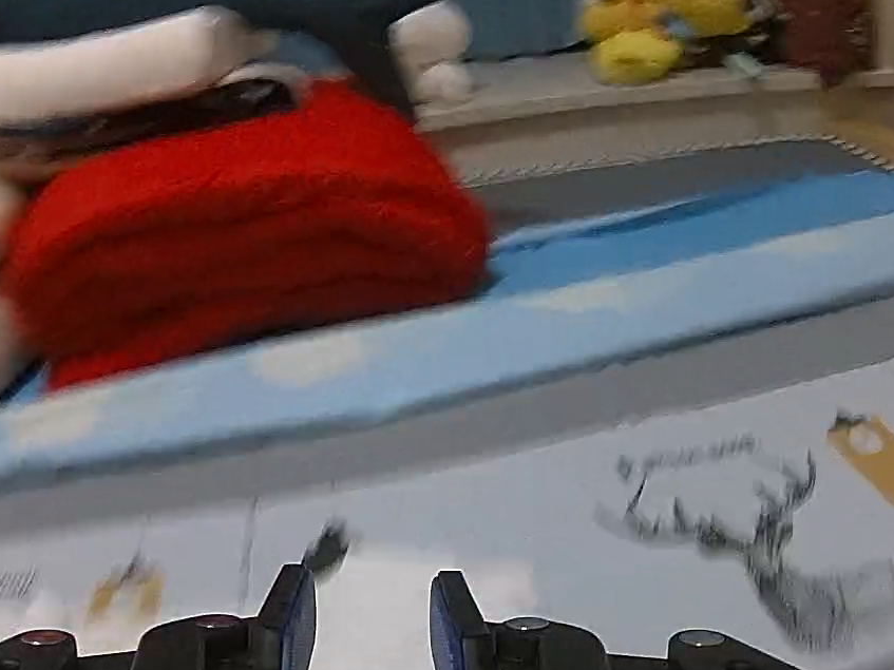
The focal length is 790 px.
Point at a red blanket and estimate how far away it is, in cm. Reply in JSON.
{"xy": [160, 249], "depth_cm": 83.8}
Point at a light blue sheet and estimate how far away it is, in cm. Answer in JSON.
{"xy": [360, 374], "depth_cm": 79.1}
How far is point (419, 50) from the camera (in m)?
1.285
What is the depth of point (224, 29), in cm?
88.0
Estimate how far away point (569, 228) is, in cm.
104.4
